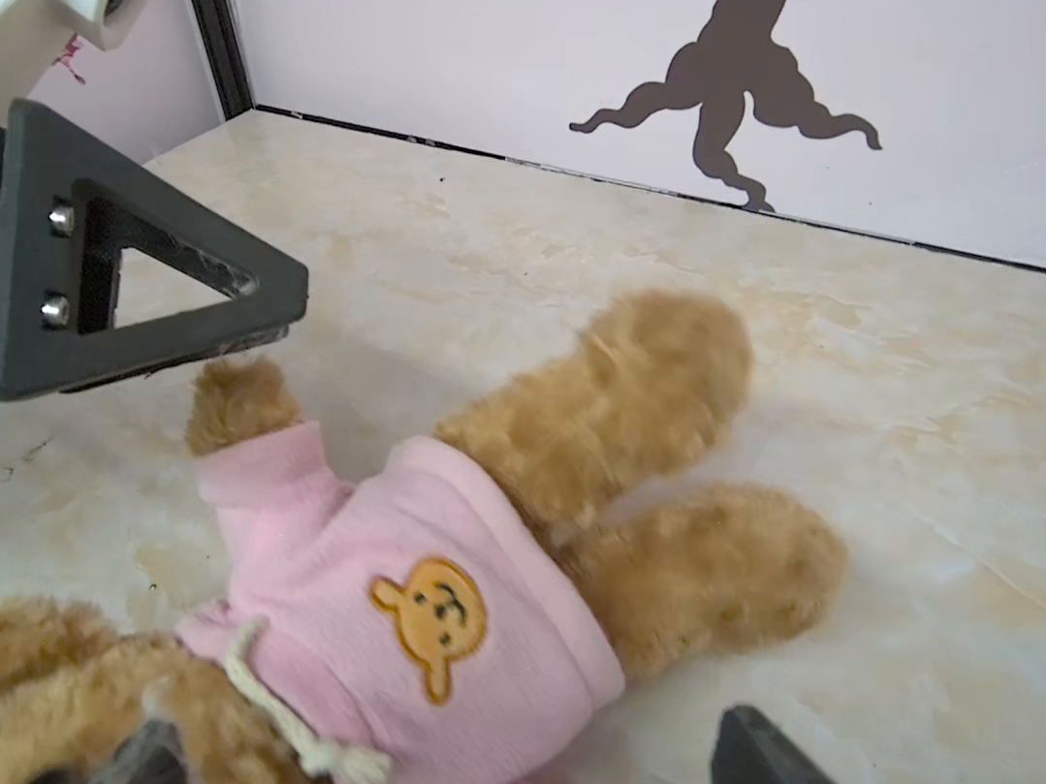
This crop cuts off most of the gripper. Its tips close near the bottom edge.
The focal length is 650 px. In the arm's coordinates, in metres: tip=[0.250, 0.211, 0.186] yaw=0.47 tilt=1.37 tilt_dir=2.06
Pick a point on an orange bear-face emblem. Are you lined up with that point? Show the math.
Orange bear-face emblem: at (432, 616)
Going straight down, the gripper lands: below the image
Offset right in the image: about -0.011 m
Offset up in the image: about 0.074 m
Image right, in the arm's axes = (cos(yaw), sin(yaw)) = (cos(0.47), sin(0.47)) = (0.892, 0.453)
Image up, in the arm's axes = (-sin(yaw), cos(yaw)) = (-0.453, 0.892)
Move = offset right * image right + offset up * image up = -0.011 * (0.892, 0.453) + 0.074 * (-0.453, 0.892) = (-0.043, 0.061) m
New position = tip + move = (0.250, 0.211) + (-0.043, 0.061) = (0.207, 0.272) m
Length of the move = sqrt((-0.043)^2 + 0.061^2) = 0.075 m
Lined up (within 0.02 m)? 0.075 >= 0.02, so no
